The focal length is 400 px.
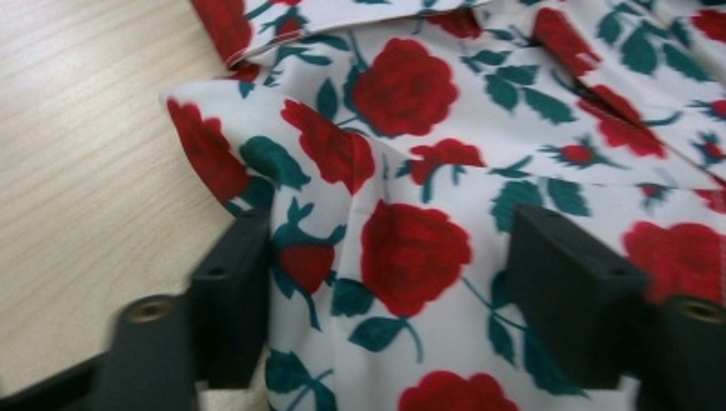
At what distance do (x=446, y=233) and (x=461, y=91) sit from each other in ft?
0.192

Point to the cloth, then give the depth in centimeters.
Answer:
(406, 250), 9.3 centimeters

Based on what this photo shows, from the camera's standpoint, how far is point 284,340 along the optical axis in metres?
0.079

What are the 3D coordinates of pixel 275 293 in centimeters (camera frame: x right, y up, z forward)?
(-1.8, -1.8, 8.1)

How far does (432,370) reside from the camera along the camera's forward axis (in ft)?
0.266

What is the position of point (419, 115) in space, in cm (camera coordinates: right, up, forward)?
(1.8, 2.8, 12.4)

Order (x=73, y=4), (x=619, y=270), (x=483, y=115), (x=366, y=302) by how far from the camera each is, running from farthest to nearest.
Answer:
(x=73, y=4)
(x=483, y=115)
(x=366, y=302)
(x=619, y=270)

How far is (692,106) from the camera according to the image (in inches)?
5.39

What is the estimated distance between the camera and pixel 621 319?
6.5cm

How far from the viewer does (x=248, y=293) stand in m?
0.070

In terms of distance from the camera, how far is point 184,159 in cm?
12.6

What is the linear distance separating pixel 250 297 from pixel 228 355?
0.033ft

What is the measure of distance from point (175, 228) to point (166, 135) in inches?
1.39

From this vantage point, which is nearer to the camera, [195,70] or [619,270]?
[619,270]

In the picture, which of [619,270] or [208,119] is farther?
[208,119]

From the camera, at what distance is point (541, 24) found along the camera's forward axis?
150mm

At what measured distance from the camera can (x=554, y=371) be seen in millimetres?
81

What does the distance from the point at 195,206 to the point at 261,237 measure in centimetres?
5.0
